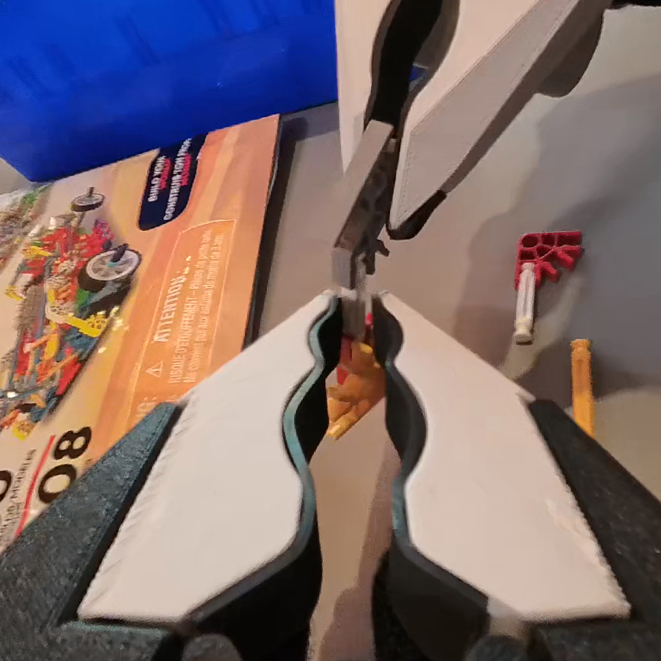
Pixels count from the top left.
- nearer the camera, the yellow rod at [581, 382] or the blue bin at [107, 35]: yellow rod
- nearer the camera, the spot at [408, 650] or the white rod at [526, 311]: spot at [408, 650]
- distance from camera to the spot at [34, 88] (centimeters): 32
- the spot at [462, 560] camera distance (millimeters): 66
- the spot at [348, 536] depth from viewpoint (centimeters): 18
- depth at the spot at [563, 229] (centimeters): 22
